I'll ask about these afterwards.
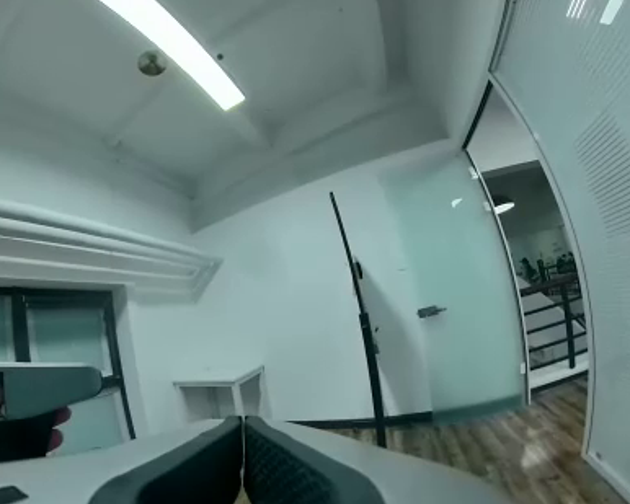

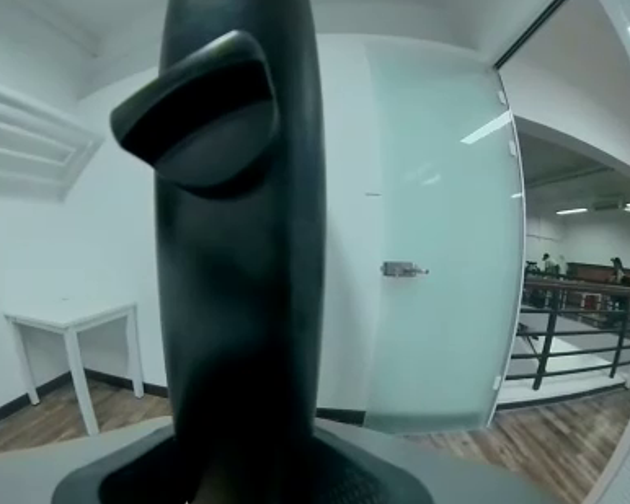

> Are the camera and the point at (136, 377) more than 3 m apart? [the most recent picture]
No.
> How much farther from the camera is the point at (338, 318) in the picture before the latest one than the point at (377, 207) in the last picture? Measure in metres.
0.97 m.
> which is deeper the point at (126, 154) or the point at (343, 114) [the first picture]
The point at (343, 114).
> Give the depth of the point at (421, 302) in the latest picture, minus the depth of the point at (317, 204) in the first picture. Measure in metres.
-1.26 m.
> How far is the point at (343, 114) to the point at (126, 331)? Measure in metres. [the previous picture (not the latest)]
Around 3.42 m.
